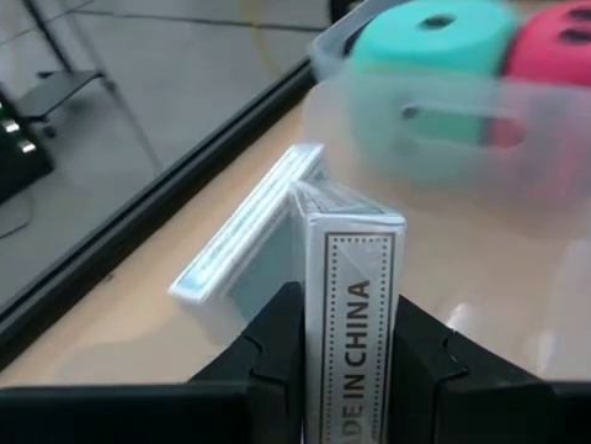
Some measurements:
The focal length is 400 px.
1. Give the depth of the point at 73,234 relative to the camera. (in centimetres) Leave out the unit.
170.3
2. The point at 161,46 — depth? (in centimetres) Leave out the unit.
316.5
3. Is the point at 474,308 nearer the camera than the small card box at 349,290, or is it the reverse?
small card box at 349,290
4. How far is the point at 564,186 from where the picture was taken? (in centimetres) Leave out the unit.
19.5
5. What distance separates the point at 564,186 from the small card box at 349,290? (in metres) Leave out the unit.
0.175
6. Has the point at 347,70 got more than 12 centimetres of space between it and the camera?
Yes.
